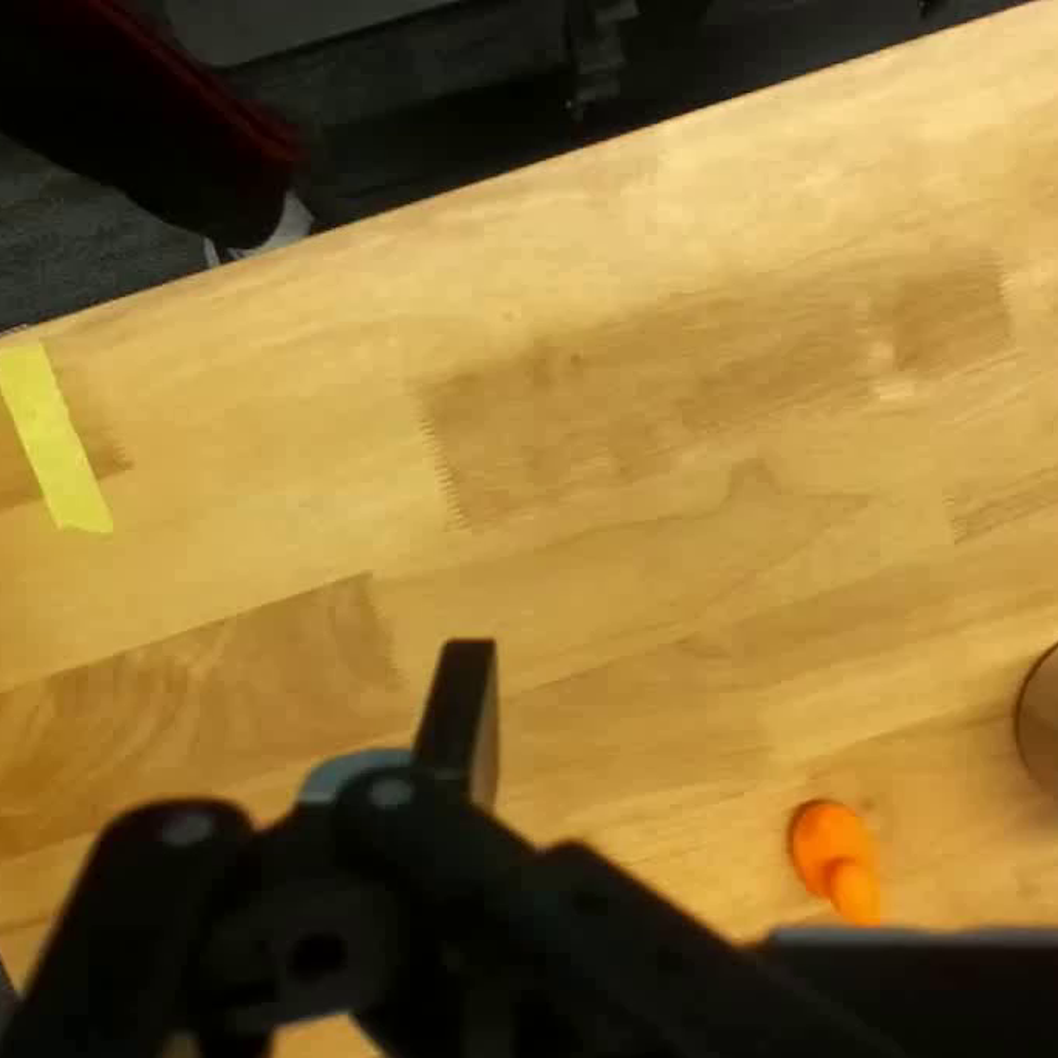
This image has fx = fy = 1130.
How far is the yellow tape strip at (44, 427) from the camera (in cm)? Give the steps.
Actual size ≈ 8.9 cm
Edge pixels: (11, 345), (87, 533)
Apparent size = √((87 − 11)² + (533 − 345)²) = 203 px
Distance = focal length × actual size / apparent size = 1130 × 8.9 / 203 = 49.5 cm
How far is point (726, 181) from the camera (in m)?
0.508
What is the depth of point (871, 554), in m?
0.534
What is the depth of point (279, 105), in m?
1.245
